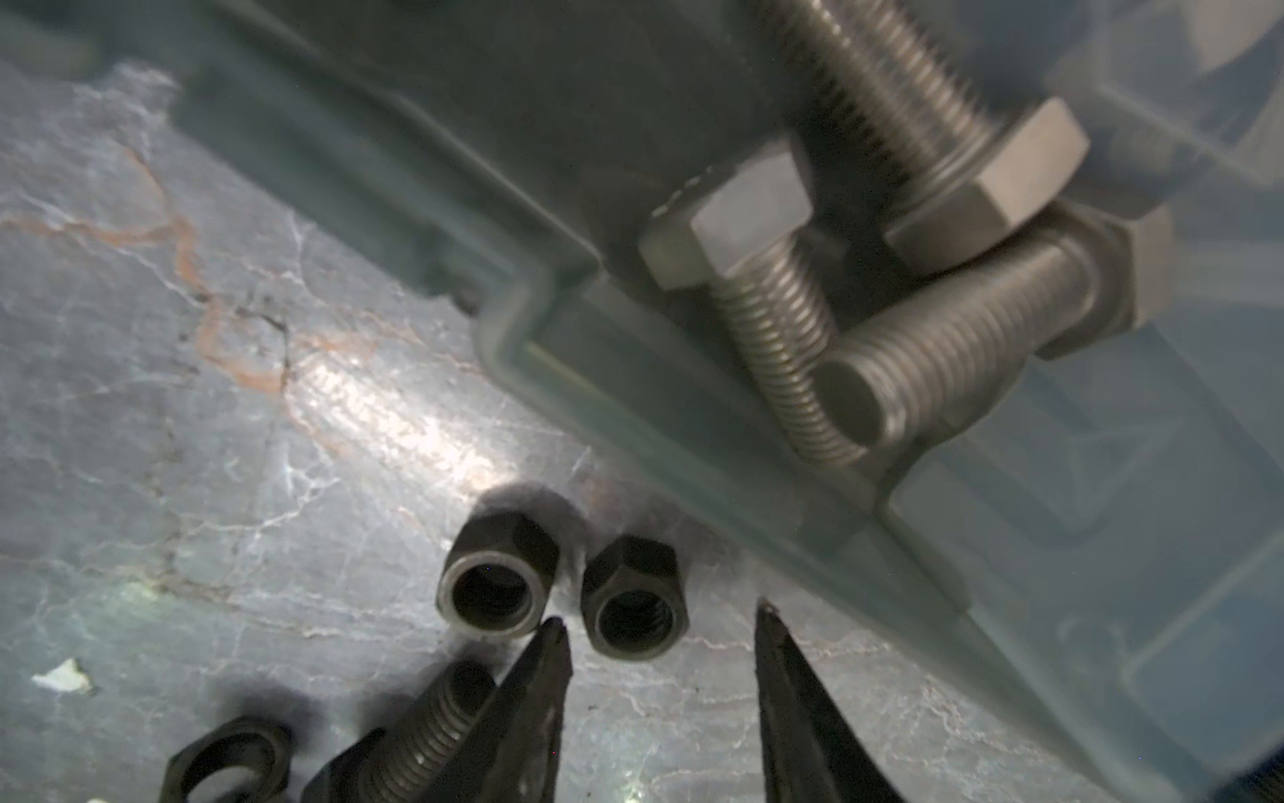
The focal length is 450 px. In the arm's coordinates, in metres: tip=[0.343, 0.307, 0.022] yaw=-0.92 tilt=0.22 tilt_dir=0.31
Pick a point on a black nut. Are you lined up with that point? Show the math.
Black nut: pixel (636, 601)
Where the gripper would land: (673, 652)
Error right in the picture ≈ -0.008 m
Error up in the picture ≈ 0.006 m
Picture right, in the arm's axes = (cos(yaw), sin(yaw)) = (cos(-0.92), sin(-0.92)) = (0.606, -0.796)
Picture up, in the arm's axes = (-sin(yaw), cos(yaw)) = (0.796, 0.606)
Move = error right × picture right + error up × picture up = -0.008 × (0.606, -0.796) + 0.006 × (0.796, 0.606) = (0.000, 0.010) m
New position = tip + move = (0.343, 0.307) + (0.000, 0.010) = (0.343, 0.317) m
Length of the move = √(0.000² + 0.010²) = 0.010 m
Lined up (within 0.02 m)? 0.010 < 0.02, so yes
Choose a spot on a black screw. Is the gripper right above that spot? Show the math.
Black screw: pixel (430, 730)
Where the gripper would land: (673, 652)
Error right in the picture ≈ -0.050 m
Error up in the picture ≈ -0.013 m
Picture right, in the arm's axes = (cos(yaw), sin(yaw)) = (cos(-0.92), sin(-0.92)) = (0.606, -0.796)
Picture up, in the arm's axes = (-sin(yaw), cos(yaw)) = (0.796, 0.606)
Move = error right × picture right + error up × picture up = -0.050 × (0.606, -0.796) + (-0.013) × (0.796, 0.606) = (-0.041, 0.032) m
New position = tip + move = (0.343, 0.307) + (-0.041, 0.032) = (0.302, 0.339) m
Length of the move = √((-0.041)² + 0.032²) = 0.052 m
Lined up (within 0.02 m)? 0.052 ≥ 0.02, so no
